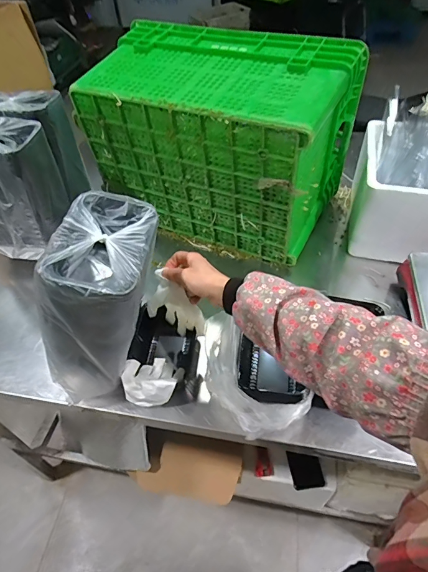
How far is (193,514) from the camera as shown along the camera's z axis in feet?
4.084

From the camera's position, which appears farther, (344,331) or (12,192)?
(12,192)

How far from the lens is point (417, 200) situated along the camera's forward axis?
2.517 feet

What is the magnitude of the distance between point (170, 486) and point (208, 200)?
0.684 meters

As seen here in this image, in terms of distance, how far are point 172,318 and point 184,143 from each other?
1.152 feet

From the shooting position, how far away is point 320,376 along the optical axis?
427 millimetres

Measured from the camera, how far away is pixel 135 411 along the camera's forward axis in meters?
0.677

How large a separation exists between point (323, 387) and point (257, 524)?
1.039 m

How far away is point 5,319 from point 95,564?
86.1 cm

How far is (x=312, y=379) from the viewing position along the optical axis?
0.446 meters

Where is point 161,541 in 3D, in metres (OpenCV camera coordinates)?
(-0.169, 0.819, 1.194)

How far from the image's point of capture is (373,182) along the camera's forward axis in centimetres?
77.3

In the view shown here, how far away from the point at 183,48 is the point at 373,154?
1.572 feet

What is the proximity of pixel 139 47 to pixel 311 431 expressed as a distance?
2.906ft

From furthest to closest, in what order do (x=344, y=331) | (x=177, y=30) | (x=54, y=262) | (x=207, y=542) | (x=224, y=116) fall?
(x=207, y=542)
(x=177, y=30)
(x=224, y=116)
(x=54, y=262)
(x=344, y=331)

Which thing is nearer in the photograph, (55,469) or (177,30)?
(177,30)

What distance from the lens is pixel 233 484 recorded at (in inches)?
35.58

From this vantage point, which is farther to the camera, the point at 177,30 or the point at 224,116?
the point at 177,30

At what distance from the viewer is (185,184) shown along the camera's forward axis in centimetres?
85.4

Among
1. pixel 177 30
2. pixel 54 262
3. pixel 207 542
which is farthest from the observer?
pixel 207 542

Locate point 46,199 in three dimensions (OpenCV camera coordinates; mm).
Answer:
(-360, -186, 798)

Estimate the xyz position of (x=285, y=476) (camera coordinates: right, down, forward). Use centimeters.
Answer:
(18.5, 49.2, 96.0)

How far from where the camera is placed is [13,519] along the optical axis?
129.7 centimetres
